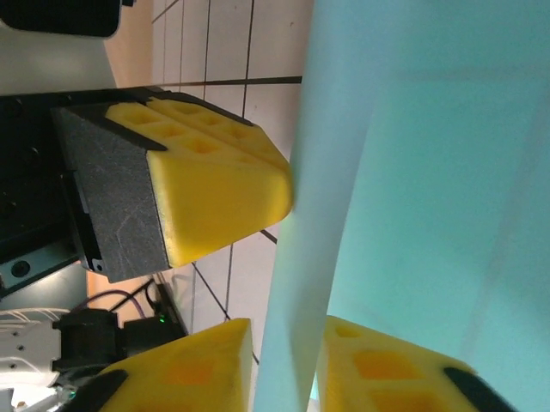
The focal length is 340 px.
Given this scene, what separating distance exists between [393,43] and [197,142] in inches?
3.52

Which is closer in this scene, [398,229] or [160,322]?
[398,229]

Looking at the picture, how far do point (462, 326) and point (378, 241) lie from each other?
4.5cm

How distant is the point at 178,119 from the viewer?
11.7cm

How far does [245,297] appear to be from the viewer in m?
0.27

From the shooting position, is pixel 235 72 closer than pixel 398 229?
No

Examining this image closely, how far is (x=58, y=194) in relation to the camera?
0.384ft

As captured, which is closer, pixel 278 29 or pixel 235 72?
pixel 278 29

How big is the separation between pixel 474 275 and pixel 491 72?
0.209 feet

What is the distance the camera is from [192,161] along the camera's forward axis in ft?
0.30

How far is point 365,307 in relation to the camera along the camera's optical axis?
15.4 centimetres

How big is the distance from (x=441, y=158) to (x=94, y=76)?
0.13 meters

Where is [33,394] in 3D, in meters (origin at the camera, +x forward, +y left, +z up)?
(0.378, 0.271, -0.208)

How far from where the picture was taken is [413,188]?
12.9cm

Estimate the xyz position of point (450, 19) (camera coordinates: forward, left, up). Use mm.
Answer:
(113, -59, 64)

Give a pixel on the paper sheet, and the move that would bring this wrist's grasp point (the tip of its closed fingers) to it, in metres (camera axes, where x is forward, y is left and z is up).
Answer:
(430, 172), offset (0.029, -0.054, 0.048)

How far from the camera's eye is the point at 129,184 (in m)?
0.10

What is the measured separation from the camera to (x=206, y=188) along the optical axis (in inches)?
3.67
